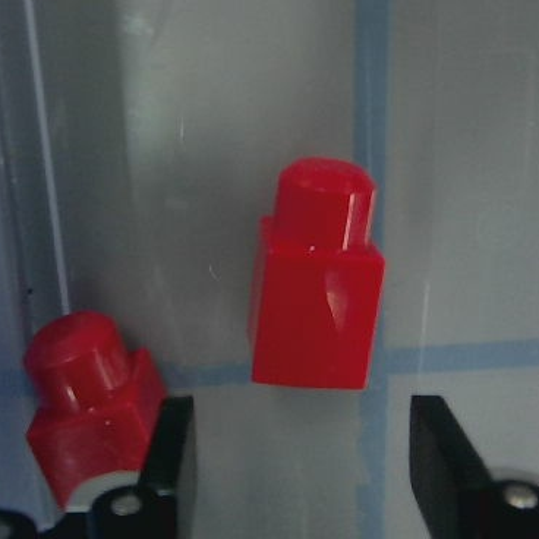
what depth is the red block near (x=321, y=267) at Roughly 170 millimeters
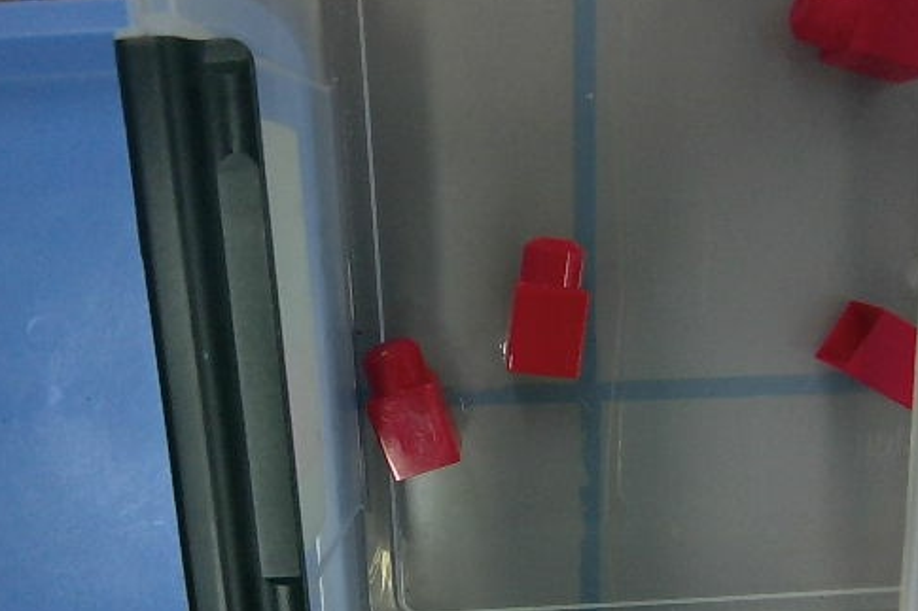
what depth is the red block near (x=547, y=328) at Roughly 360 millimeters
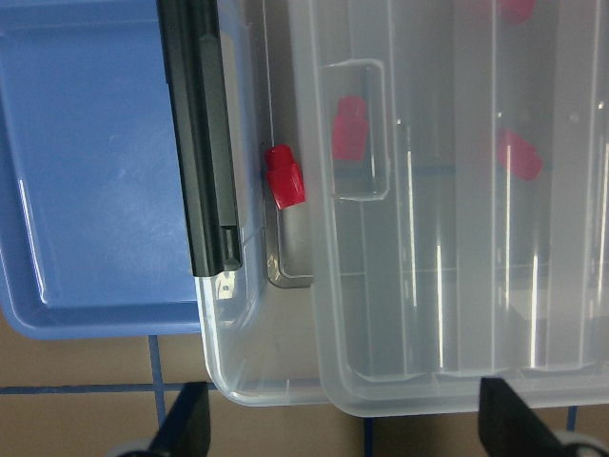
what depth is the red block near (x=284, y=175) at Roughly 406 millimeters
